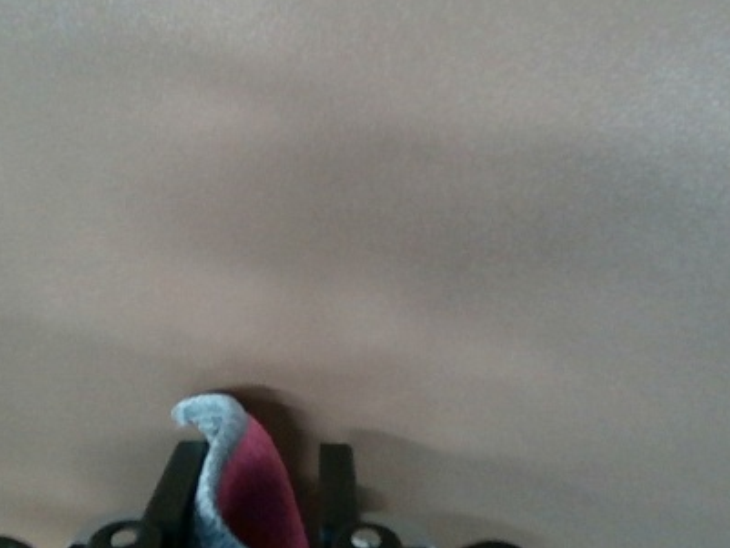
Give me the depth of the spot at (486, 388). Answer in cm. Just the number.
16.3
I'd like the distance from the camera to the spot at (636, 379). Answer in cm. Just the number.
16.4
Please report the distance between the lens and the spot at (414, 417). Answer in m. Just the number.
0.164
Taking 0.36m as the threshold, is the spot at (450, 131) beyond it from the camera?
nope
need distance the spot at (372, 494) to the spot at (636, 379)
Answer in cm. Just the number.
6.6
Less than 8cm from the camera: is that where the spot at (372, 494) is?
nope
